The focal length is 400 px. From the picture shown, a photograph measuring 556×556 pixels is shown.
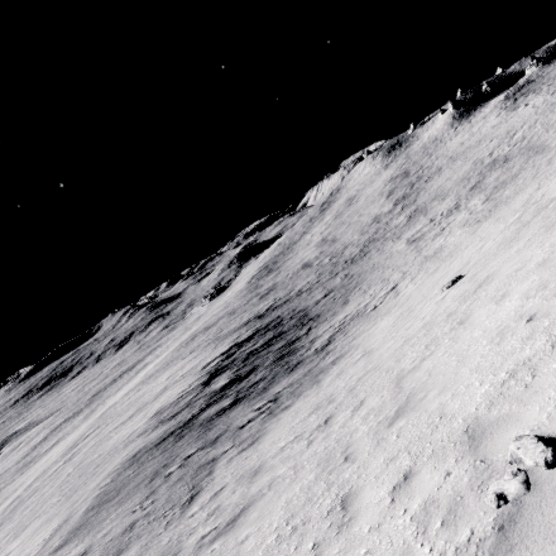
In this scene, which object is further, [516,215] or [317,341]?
[317,341]

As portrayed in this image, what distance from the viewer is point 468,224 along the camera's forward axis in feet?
83.8

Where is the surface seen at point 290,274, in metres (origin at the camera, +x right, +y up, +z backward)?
(1.57, 0.40, -60.16)

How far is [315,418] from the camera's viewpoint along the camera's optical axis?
11228mm

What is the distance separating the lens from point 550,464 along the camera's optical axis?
4.17 m

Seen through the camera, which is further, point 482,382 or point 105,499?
point 105,499

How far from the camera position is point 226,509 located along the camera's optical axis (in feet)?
29.1

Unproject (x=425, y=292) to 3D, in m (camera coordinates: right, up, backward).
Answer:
(6.03, -0.62, -17.28)

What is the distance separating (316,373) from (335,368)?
1.21 metres

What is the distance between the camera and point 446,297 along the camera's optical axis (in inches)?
546

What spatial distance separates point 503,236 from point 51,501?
24291 millimetres

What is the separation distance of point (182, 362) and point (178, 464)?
25.1 meters

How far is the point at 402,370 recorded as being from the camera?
10.1 m

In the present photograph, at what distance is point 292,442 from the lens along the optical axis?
34.3ft

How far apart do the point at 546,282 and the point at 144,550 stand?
10.6 m

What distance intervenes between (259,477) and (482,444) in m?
5.84

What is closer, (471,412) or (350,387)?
(471,412)

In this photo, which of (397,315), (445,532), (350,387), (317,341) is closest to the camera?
(445,532)

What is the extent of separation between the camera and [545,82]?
58425mm

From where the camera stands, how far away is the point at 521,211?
17.8 meters

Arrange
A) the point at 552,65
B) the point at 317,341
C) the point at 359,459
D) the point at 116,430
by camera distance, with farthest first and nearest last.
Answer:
the point at 552,65 > the point at 116,430 > the point at 317,341 > the point at 359,459

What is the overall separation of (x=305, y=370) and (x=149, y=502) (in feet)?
25.8

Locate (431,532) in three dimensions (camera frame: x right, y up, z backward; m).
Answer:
(1.63, -2.75, -4.53)
